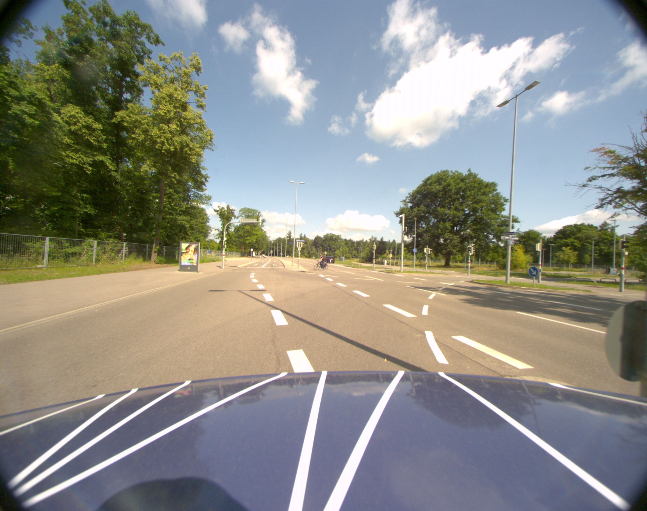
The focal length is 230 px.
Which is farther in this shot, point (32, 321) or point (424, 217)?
point (424, 217)

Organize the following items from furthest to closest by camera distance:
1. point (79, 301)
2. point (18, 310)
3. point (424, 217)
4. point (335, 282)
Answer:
1. point (424, 217)
2. point (335, 282)
3. point (79, 301)
4. point (18, 310)

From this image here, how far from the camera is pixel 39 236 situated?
14.7m

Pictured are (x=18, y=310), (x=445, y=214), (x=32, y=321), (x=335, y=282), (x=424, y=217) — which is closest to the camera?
(x=32, y=321)

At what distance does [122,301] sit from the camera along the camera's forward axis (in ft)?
25.9

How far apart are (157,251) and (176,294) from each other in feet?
52.5

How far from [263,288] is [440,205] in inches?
1879

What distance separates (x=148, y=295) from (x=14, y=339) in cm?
483

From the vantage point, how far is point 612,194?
72.7ft

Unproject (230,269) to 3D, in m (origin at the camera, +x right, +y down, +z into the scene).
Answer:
(-10.58, 1.29, 25.47)

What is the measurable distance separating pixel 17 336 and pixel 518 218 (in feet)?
178

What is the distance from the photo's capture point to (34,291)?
27.7ft

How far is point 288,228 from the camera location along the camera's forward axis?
62.7 meters

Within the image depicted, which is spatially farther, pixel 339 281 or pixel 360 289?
pixel 339 281

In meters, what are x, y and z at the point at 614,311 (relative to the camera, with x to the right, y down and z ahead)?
(10.27, 1.88, 8.05)

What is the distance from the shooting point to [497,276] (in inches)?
985

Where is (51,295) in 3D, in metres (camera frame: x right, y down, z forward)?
(-9.66, 1.33, 8.04)

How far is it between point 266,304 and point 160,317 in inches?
117

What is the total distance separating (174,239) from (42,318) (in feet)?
105

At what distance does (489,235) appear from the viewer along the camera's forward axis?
45702mm

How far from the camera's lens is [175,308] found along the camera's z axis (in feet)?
23.4

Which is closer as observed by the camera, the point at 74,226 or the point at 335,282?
the point at 335,282

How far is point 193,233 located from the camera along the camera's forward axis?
133ft
